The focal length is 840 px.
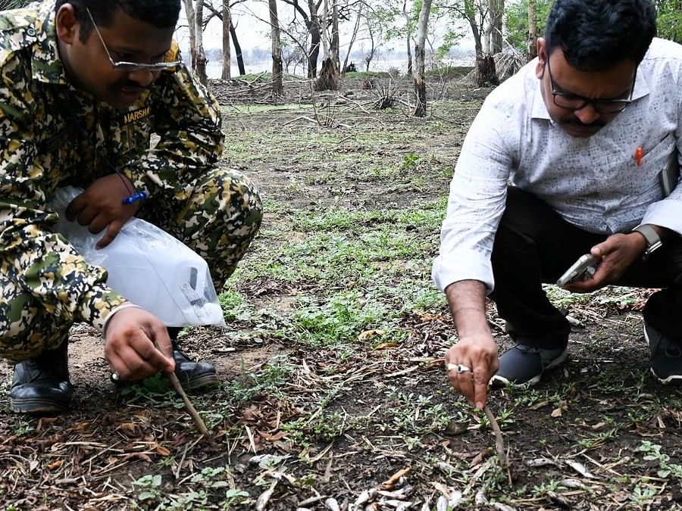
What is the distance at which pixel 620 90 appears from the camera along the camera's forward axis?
2239 millimetres

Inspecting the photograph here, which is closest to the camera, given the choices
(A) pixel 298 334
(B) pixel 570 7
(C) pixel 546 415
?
(B) pixel 570 7

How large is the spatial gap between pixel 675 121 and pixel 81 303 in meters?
1.74

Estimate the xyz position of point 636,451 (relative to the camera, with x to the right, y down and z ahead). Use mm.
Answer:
(812, 540, 2308)

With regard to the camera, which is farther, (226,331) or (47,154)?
(226,331)

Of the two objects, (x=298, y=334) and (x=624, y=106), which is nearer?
(x=624, y=106)

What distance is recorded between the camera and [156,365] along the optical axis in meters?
2.07

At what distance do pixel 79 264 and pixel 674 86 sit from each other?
1727 mm

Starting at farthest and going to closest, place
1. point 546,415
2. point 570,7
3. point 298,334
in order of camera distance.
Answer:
point 298,334 → point 546,415 → point 570,7

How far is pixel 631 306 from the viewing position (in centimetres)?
342

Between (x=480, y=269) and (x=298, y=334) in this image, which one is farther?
(x=298, y=334)

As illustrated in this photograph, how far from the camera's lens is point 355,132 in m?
11.2

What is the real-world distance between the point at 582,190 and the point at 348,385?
1.00 meters

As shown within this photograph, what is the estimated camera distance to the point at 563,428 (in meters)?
2.45

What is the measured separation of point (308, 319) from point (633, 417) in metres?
1.44

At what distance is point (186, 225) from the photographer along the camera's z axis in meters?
2.80

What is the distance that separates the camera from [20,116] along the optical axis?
2322mm

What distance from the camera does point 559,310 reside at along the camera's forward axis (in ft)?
9.37

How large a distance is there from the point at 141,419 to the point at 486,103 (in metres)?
1.42

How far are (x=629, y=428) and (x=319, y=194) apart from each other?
178 inches

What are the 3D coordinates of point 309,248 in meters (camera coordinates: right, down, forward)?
(-0.18, -0.04, 4.88)

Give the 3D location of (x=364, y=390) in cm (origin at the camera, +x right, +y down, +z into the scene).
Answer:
(8, 45, 280)

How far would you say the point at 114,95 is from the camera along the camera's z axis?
2.36m
